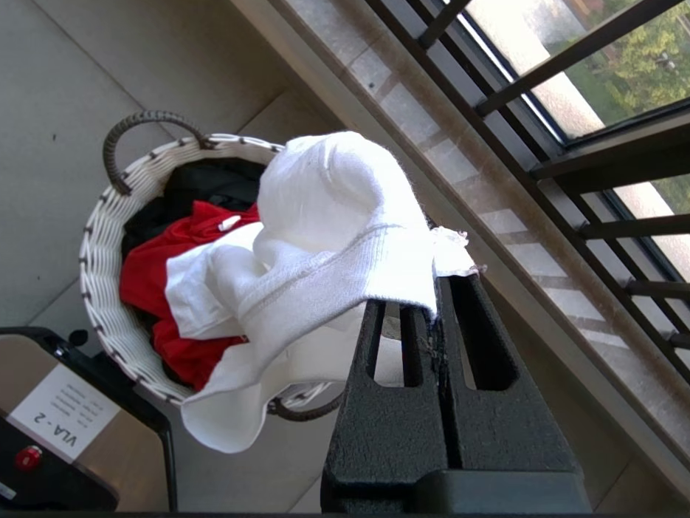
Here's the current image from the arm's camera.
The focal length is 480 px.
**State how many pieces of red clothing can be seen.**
There is one piece of red clothing visible.

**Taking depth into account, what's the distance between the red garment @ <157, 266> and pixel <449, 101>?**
0.505 m

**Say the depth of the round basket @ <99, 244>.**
0.646 m

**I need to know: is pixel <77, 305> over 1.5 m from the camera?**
No

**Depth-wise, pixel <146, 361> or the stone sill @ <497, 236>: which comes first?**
Pixel <146, 361>

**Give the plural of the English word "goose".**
geese

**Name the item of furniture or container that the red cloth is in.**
a woven basket

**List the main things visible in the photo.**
basket, clothes, black gripper, window bars, labelled device, tiled floor

